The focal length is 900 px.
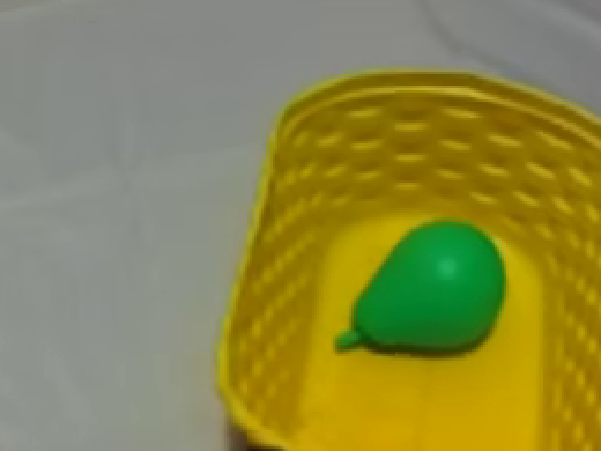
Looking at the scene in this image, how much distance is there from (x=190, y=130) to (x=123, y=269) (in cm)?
10.8

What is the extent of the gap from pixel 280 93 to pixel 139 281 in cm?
16.1

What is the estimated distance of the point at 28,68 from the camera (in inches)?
23.24

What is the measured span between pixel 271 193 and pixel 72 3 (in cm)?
30.6

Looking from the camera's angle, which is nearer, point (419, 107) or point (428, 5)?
point (419, 107)

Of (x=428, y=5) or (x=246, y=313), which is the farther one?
(x=428, y=5)

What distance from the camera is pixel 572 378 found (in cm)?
43.3

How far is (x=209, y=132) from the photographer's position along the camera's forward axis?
0.555 meters

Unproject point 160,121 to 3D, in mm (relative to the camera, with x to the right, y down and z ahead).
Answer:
(-87, -66, 560)

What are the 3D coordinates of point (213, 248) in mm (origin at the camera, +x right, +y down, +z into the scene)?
(-49, 13, 502)

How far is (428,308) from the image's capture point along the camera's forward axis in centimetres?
44.1

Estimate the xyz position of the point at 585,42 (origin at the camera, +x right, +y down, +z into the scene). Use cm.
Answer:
(20.6, -13.0, 61.3)

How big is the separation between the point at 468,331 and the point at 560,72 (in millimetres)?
234

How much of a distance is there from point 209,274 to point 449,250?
0.442 ft

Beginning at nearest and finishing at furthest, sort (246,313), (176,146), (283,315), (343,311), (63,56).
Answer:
(246,313) < (283,315) < (343,311) < (176,146) < (63,56)

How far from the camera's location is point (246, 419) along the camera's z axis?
0.332m

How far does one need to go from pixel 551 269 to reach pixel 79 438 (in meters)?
0.267

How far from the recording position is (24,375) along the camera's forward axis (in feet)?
1.484

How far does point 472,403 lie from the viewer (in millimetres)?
449

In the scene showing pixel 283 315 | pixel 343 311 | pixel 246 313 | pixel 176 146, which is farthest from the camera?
pixel 176 146

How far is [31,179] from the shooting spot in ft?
1.740

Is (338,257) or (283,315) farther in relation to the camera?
(338,257)

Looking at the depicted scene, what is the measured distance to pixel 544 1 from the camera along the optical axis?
2.099ft
